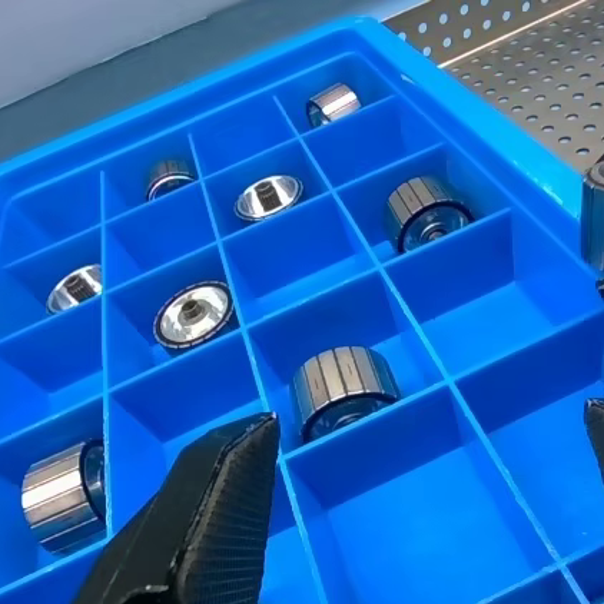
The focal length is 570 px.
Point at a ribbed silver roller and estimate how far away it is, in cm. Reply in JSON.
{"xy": [347, 382], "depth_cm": 18.2}
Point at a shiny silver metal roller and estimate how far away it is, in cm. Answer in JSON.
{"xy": [65, 485], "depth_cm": 16.7}
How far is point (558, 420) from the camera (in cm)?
18.1
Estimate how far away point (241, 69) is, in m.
0.287
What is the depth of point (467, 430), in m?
0.164
